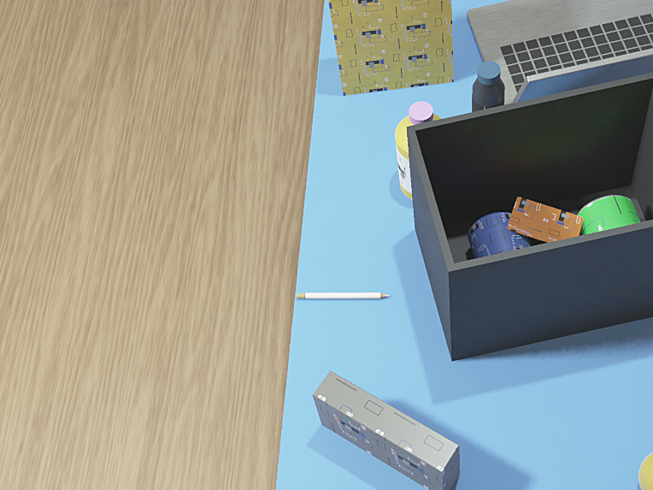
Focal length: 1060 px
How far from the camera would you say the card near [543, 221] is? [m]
~1.31m
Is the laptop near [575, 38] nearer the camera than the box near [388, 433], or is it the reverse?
the box
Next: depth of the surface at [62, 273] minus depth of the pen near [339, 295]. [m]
~0.80m
